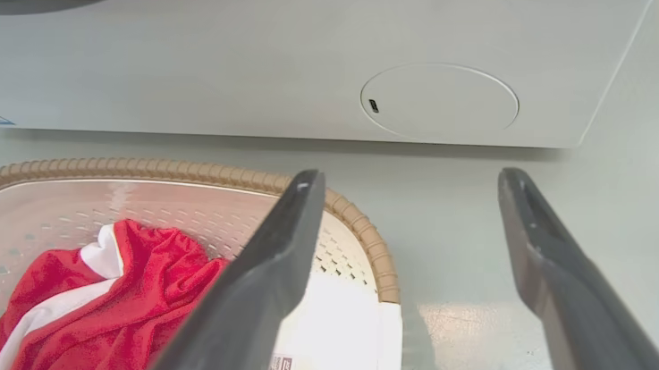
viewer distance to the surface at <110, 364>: 0.28 m
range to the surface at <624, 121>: 0.34 m
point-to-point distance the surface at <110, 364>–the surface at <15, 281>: 0.12 m
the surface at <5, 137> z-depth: 0.56 m
